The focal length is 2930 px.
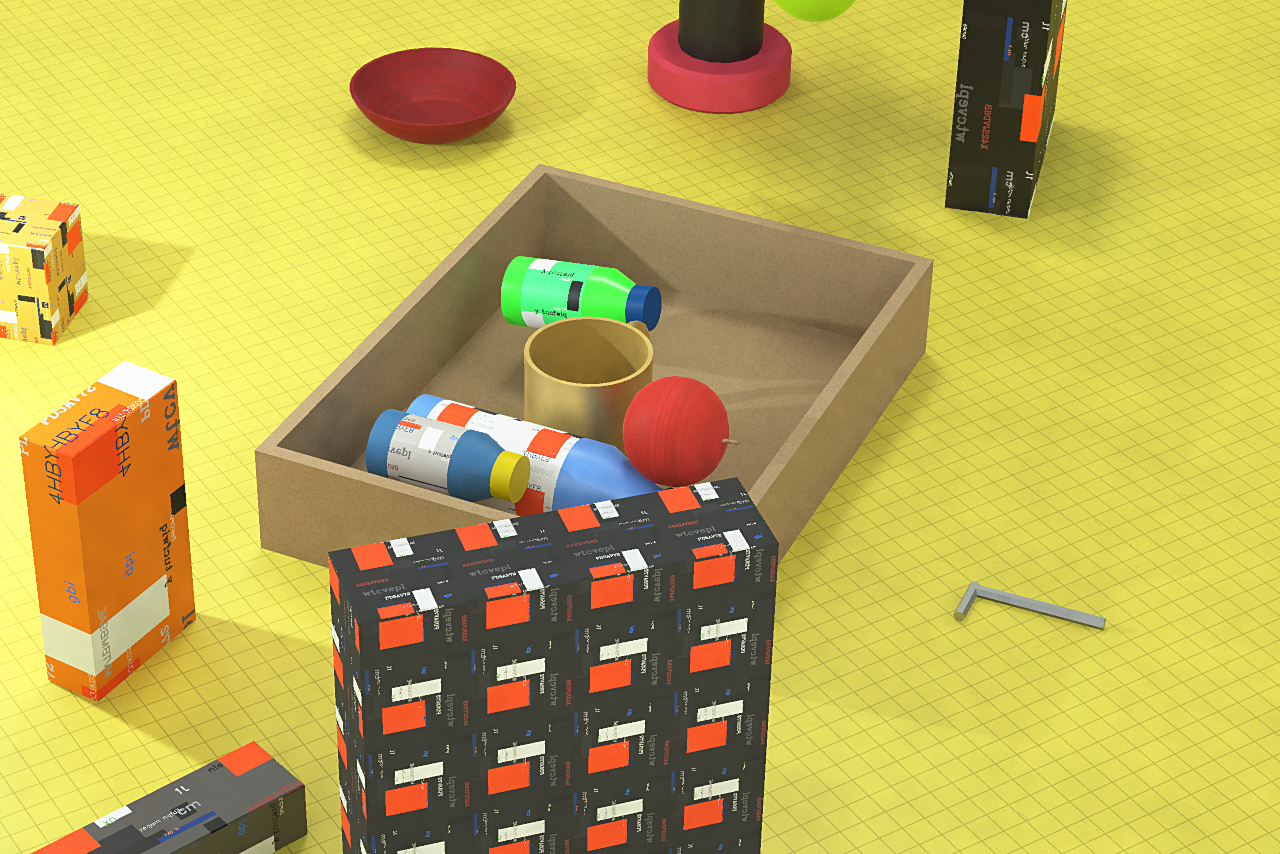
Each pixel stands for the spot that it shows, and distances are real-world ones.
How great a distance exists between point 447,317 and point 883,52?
58.8 cm

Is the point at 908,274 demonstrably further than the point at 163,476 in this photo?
Yes

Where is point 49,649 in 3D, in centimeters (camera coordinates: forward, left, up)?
(171.5, 34.5, -13.0)

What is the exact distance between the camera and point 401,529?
1784 mm

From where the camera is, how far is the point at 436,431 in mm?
1807

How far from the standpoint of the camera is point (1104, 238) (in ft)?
7.156

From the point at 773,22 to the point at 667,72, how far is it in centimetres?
17.6

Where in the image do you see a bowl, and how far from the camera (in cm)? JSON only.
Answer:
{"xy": [432, 93], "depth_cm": 233.1}

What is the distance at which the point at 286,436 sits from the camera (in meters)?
1.816

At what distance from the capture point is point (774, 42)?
2357 millimetres

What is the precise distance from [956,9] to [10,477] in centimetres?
97.9

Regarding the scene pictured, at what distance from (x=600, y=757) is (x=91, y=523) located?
15.10 inches

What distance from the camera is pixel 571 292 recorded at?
6.417 feet

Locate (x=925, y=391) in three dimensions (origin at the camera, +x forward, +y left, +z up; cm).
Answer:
(200.6, -19.5, 2.4)

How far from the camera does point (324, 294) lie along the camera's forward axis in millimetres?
2093

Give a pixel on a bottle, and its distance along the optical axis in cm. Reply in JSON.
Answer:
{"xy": [573, 294], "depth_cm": 195.5}

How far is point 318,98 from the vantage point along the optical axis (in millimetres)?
2336

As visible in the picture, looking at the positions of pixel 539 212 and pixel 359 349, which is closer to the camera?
pixel 359 349
